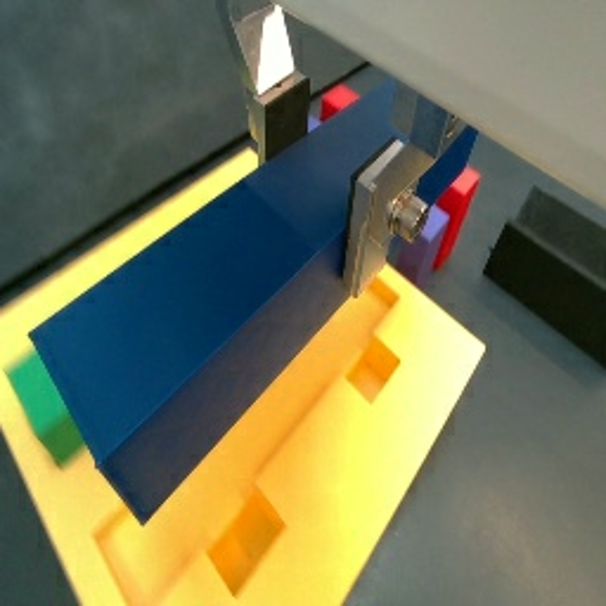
(1) Please tell me the depth of the point at (604,280) as seen from the camera. (in m)
Solution: 0.284
(2) What's the 3D distance the point at (249,486) to the point at (263,297) (m)?
Solution: 0.119
(3) whats closer to the camera the point at (263,297) or the point at (249,486)
Solution: point at (263,297)
(4) The point at (140,552) vs the point at (512,420): is the first one nearer the camera? True or false?
Solution: True
(5) Camera distance of the point at (531,368) (m)?
Solution: 0.297
(6) How far from the camera would you say the point at (292,372) is (m)?
Solution: 0.230
(7) Taking depth into account, what's the distance between the point at (292,372) and the point at (512,420) (m)?
Solution: 0.172
(8) Could you tell me how far apart the point at (531,368) and the point at (604,280) really are (m)?
Solution: 0.073
